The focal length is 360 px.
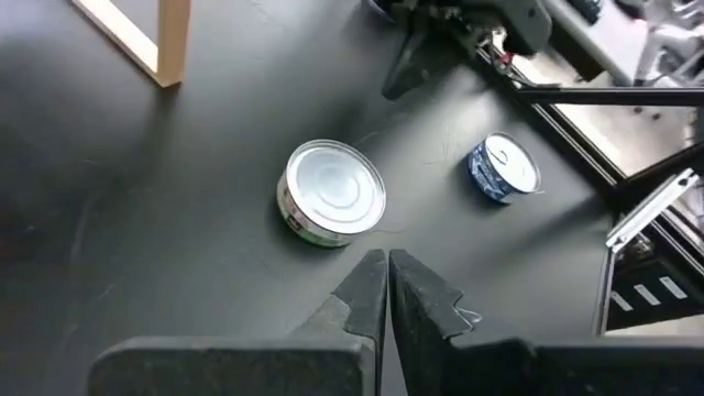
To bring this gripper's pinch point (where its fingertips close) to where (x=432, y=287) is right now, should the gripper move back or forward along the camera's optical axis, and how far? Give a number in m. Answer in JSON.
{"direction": "back", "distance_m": 0.032}

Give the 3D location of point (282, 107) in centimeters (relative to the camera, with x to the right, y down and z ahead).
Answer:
(-7.0, -9.0, 34.1)

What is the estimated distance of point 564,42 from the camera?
751 millimetres

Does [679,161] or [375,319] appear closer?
[375,319]

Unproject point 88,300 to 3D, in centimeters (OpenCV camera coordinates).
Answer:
(-15.4, 5.8, 20.4)

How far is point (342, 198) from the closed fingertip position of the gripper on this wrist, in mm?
174

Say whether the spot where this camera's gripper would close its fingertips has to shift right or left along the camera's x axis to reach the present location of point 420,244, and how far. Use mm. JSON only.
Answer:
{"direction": "right", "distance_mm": 52}

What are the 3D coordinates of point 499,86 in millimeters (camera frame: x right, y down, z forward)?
(232, -185, 569)

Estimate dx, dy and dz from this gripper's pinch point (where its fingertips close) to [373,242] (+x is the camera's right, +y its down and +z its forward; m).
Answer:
(0.006, 0.017, 0.206)

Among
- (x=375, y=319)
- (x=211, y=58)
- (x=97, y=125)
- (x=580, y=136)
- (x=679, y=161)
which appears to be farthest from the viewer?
(x=580, y=136)

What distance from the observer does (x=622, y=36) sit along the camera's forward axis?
2.817 ft

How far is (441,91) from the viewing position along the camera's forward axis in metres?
0.48

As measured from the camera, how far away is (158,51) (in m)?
0.27

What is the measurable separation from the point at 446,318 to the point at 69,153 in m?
0.28

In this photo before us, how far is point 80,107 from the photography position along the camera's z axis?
254 mm

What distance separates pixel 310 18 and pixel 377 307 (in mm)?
439

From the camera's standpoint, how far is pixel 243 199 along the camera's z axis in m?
0.28

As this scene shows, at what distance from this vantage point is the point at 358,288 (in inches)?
3.01

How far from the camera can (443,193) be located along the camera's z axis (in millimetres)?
391

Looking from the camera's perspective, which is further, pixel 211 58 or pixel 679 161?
pixel 679 161

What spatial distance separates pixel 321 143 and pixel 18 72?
218 millimetres

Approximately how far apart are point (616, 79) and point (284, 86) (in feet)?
2.45

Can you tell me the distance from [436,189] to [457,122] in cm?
12.9

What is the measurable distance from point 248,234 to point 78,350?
0.12 metres

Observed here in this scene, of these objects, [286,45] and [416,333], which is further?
[286,45]

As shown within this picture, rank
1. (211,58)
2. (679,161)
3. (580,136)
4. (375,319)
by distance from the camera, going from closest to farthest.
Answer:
(375,319) → (211,58) → (679,161) → (580,136)

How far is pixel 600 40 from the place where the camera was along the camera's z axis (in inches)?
29.62
